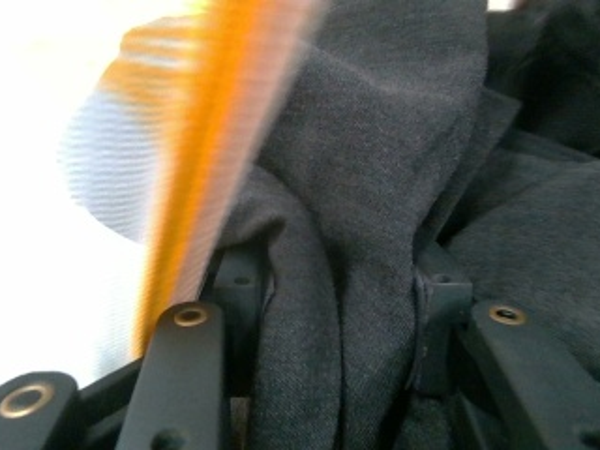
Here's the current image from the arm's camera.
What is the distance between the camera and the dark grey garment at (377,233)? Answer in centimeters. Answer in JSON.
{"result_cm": 9.3}
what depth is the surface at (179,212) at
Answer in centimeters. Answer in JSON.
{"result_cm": 8.5}
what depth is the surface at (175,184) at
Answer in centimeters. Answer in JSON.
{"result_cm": 8.4}
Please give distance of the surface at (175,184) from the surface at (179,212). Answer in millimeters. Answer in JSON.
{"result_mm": 6}
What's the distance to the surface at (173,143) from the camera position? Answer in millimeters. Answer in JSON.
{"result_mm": 81}
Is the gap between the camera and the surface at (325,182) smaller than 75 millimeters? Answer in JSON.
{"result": false}
